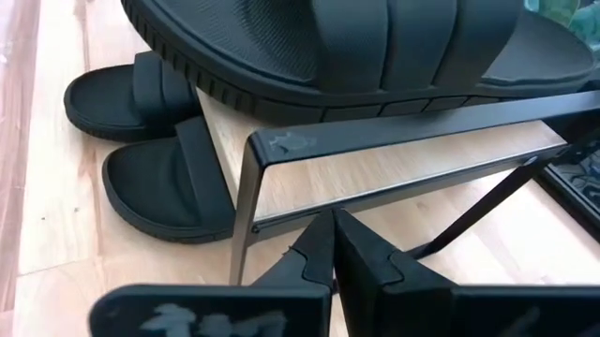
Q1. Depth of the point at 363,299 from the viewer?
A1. 6.8 cm

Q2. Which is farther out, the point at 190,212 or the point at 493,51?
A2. The point at 190,212

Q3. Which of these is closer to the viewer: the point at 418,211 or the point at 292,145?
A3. The point at 292,145

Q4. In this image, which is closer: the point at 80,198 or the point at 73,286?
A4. The point at 73,286

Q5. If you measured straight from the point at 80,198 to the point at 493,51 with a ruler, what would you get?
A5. 28.5 cm

